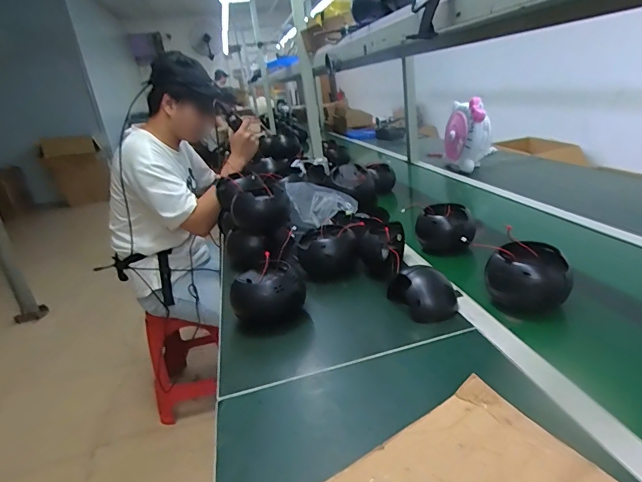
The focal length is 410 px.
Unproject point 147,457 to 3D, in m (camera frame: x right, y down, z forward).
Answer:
(-0.598, 0.746, 1.465)

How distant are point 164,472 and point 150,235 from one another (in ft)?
2.633

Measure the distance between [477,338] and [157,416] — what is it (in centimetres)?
137.3

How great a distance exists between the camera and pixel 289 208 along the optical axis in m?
0.974

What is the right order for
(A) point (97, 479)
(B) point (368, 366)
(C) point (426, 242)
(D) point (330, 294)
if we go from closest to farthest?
(B) point (368, 366)
(D) point (330, 294)
(C) point (426, 242)
(A) point (97, 479)

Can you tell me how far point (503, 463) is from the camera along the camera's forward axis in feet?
1.339

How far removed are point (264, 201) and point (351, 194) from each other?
25.4 centimetres

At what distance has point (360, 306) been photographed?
769mm

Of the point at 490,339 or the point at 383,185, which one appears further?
the point at 383,185

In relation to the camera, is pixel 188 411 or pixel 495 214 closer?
pixel 495 214

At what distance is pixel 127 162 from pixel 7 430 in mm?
1104

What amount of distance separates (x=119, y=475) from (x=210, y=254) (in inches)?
30.65

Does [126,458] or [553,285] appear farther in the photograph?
[126,458]

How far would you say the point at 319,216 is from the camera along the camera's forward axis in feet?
3.346

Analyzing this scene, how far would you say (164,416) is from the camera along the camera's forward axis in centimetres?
158.8

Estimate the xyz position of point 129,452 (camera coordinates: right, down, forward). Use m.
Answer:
(-0.661, 0.733, 1.471)

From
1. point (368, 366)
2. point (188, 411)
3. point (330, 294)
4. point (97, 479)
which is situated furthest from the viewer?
point (188, 411)

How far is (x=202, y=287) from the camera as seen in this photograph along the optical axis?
54.46 inches

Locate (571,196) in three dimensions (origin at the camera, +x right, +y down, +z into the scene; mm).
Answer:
(936, -167, 1499)

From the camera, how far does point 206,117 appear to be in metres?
1.521

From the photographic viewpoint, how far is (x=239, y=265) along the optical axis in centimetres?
95.4

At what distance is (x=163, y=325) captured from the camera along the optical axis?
1.452m

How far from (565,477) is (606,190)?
54.53 inches
